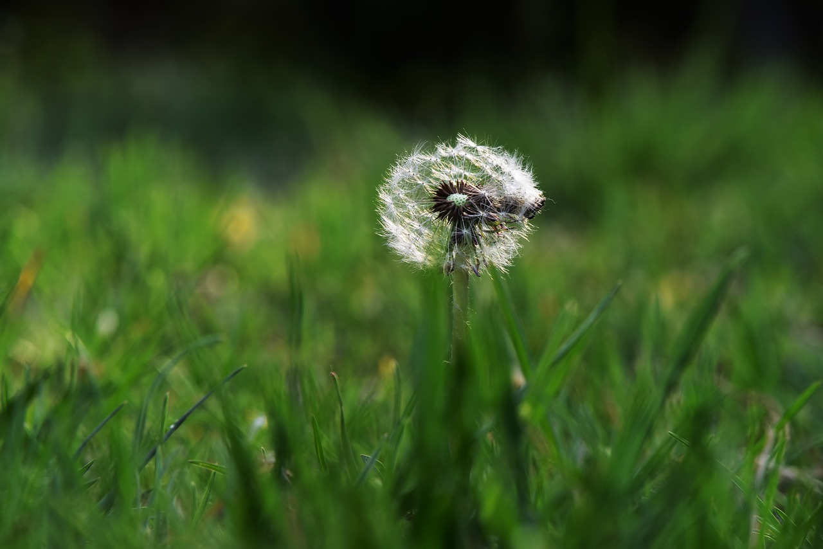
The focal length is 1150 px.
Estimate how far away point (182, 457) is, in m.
0.296
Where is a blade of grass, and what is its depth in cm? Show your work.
Location: (674, 373)
Endpoints: (614, 474), (741, 249)
Size in the image = √((741 - 614)² + (474 - 249)²) = 258 px
Actual size ≈ 6.4 cm
Distance from the camera = focal length · actual size / size in the image = 1150 · 6.4 / 258 = 28.5 cm
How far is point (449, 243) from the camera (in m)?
0.264
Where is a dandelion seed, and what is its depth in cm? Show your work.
Location: (458, 207)
Endpoints: (379, 213), (544, 200)
Size in the image = √((544 - 379)² + (213 - 200)²) = 166 px
Actual size ≈ 3.9 cm
Distance from the camera = focal length · actual size / size in the image = 1150 · 3.9 / 166 = 27.0 cm
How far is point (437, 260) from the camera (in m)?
0.271
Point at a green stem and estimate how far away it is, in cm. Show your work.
Location: (459, 315)
Endpoints: (458, 366), (461, 269)
Size in the image = √((461 - 458)² + (366 - 269)²) = 97 px
Actual size ≈ 2.3 cm
Distance from the camera = focal length · actual size / size in the image = 1150 · 2.3 / 97 = 27.3 cm
